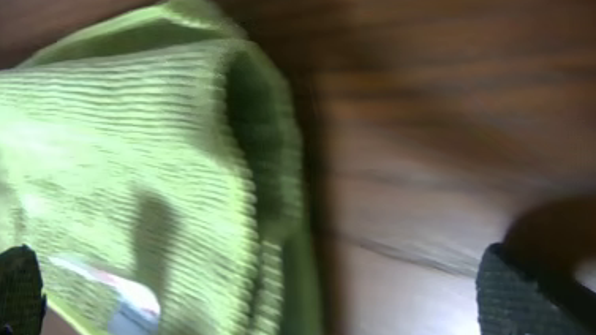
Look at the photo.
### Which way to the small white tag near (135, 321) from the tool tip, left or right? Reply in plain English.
From the hand's current position, the small white tag near (135, 321) is to the left.

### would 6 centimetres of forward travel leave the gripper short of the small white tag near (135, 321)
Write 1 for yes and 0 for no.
0

